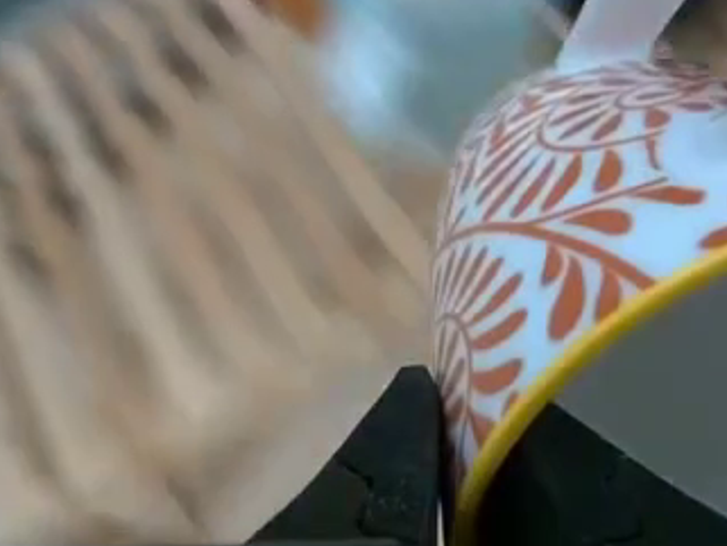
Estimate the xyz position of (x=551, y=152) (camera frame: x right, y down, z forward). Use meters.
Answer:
(0.027, -0.017, 0.103)

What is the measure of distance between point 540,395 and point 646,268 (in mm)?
17

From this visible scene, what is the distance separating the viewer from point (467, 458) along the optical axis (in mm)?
81

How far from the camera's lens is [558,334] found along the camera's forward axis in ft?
0.249

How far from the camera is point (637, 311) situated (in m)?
0.071

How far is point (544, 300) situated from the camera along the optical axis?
81 millimetres

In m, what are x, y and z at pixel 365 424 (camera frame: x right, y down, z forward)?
(0.000, 0.018, 0.085)

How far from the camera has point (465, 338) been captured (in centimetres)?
9.1

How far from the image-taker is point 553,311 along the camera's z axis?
0.079 m

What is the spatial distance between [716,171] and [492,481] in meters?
0.044

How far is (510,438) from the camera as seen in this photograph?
7.8 cm

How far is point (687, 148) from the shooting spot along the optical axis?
89 millimetres

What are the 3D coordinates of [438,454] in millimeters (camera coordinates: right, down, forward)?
(8, 19, 78)

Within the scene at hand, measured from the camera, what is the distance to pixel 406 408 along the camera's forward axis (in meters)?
0.089
